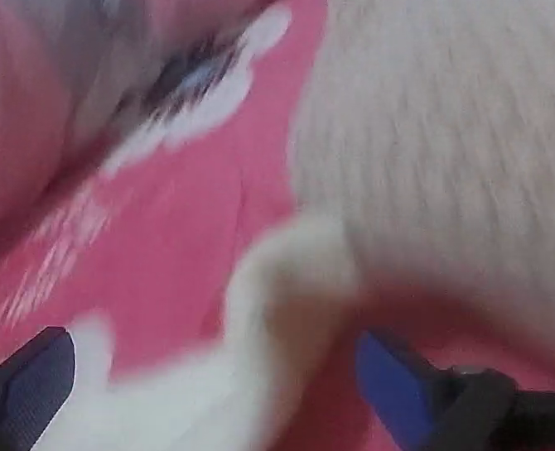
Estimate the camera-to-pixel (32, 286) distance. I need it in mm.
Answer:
465
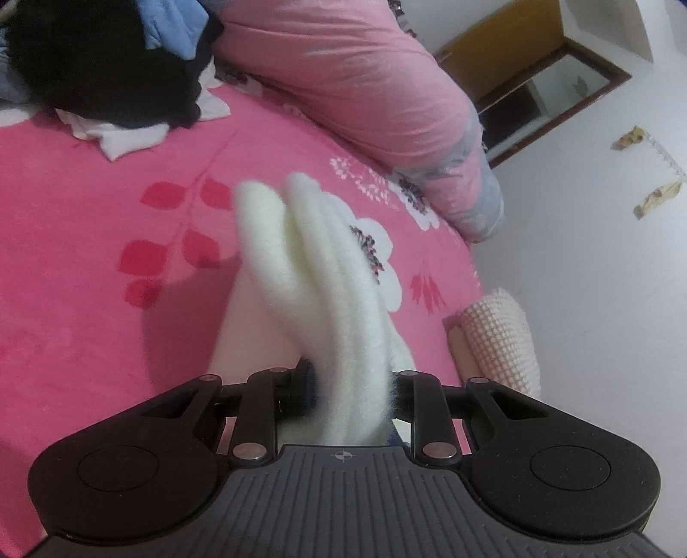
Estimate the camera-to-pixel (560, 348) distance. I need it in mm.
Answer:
1222
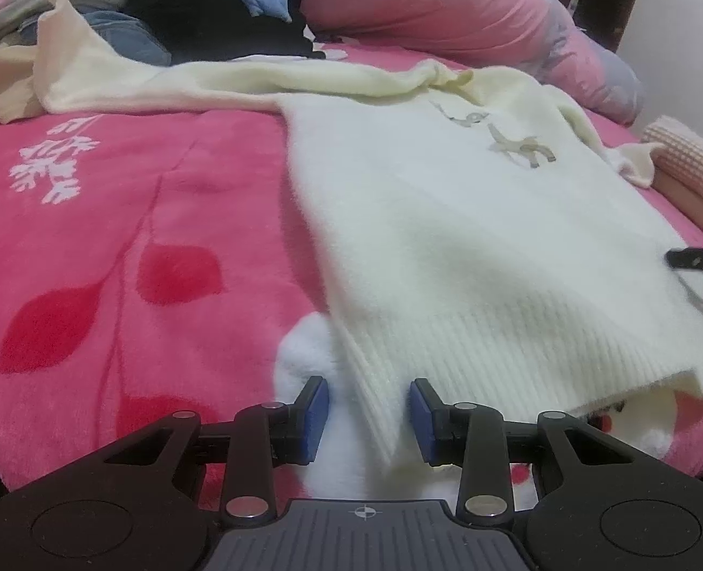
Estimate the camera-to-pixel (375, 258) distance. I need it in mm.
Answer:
162
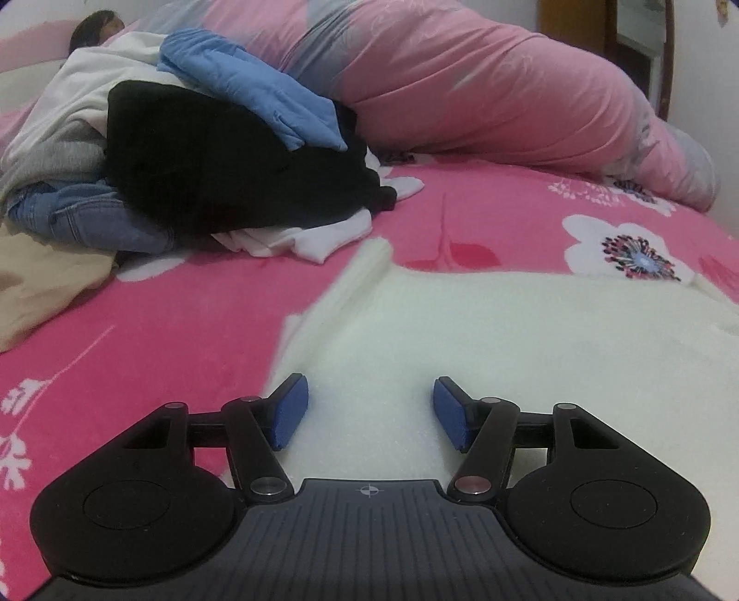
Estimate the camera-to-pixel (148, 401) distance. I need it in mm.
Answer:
155
